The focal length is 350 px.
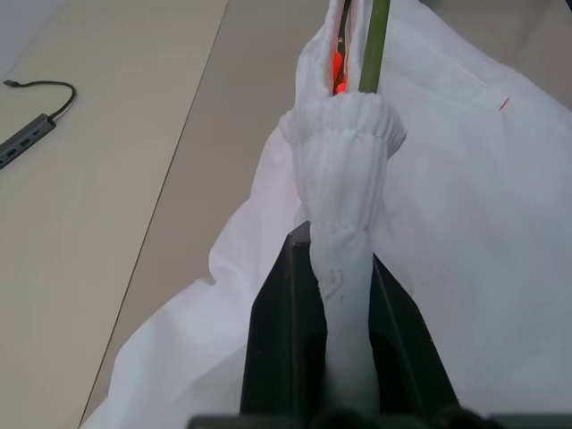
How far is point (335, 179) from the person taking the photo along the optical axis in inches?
2.56

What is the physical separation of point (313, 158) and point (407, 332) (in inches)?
1.40

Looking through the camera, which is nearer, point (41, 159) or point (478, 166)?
point (478, 166)

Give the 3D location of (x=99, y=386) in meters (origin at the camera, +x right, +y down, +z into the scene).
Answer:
(-0.128, 0.115, 0.236)

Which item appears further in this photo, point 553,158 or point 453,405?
point 553,158

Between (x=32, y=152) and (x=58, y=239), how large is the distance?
175 mm

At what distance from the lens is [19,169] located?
0.43 metres

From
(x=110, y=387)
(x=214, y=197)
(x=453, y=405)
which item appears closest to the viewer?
(x=453, y=405)

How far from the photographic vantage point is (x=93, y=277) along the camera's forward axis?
0.989 ft

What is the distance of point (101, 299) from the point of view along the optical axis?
285mm

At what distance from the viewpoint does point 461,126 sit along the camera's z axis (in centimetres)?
25.4

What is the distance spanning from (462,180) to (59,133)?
1.560 ft

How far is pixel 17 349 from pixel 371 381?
0.33 m

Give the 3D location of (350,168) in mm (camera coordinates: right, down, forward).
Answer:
(12, -9, 65)

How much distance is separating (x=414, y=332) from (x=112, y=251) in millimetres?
308

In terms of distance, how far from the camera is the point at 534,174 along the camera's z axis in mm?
224

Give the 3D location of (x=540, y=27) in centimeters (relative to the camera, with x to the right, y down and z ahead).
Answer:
(22.8, -17.2, 31.6)

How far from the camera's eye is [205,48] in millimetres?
465

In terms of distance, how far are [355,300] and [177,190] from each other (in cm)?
29.4

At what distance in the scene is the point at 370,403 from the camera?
0.06 metres

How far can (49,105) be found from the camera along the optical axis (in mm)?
500

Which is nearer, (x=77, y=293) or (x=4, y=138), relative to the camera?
(x=77, y=293)

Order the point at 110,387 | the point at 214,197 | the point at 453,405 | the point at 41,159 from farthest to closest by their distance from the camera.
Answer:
the point at 41,159 → the point at 214,197 → the point at 110,387 → the point at 453,405
